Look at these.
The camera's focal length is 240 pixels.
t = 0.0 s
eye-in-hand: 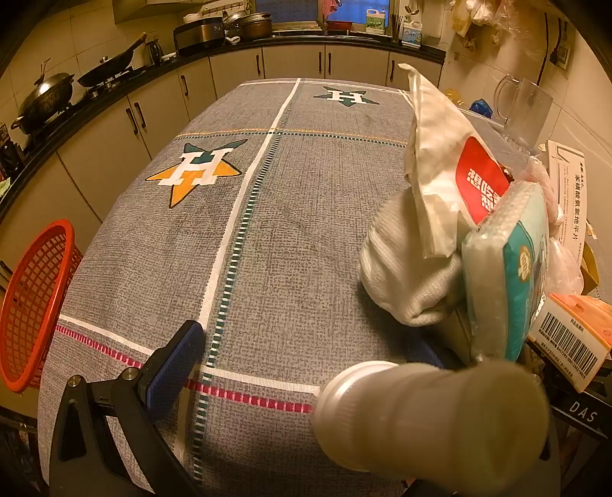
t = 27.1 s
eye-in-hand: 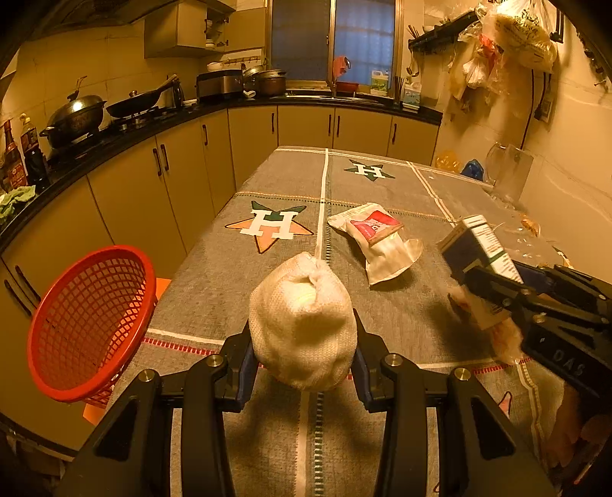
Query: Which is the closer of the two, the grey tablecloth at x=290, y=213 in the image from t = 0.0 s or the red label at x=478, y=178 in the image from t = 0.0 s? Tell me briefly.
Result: the red label
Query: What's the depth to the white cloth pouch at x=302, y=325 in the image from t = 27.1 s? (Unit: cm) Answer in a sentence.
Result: The camera is 7.5 cm from the white cloth pouch at x=302, y=325 in the image from t = 27.1 s.
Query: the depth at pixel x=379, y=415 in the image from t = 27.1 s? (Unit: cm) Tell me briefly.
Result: I'd estimate 12.4 cm.
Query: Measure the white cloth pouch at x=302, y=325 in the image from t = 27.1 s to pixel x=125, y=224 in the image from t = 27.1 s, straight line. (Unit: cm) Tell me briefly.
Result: About 93.2 cm apart.
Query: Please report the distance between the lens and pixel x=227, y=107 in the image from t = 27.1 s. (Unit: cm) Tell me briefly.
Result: Approximately 130.2 cm.
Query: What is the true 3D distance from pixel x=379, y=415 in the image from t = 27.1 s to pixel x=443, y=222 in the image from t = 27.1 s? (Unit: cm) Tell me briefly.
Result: Approximately 29.9 cm.
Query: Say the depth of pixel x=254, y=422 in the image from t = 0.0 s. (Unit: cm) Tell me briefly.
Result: The depth is 8.5 cm.
